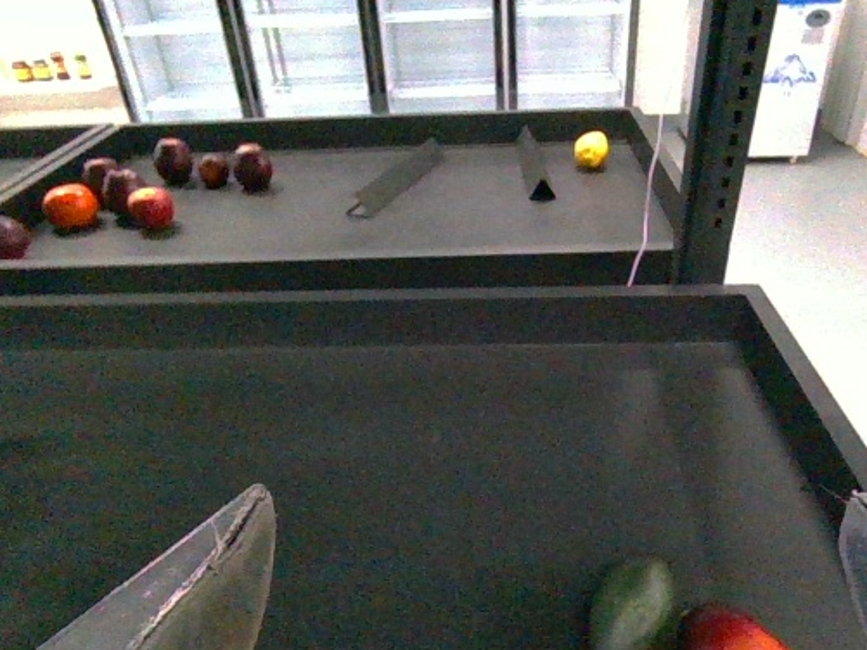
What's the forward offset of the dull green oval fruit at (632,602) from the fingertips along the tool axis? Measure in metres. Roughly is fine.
0.27
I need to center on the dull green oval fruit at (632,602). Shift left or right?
right
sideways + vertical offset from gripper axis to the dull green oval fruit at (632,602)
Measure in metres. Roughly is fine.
0.09 to the right, 0.33 down
